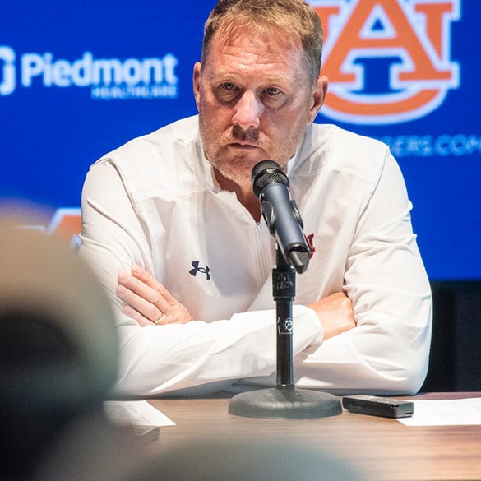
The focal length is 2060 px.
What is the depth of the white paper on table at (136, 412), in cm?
428.9
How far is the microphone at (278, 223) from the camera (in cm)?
411.7
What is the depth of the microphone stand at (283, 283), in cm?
430.1
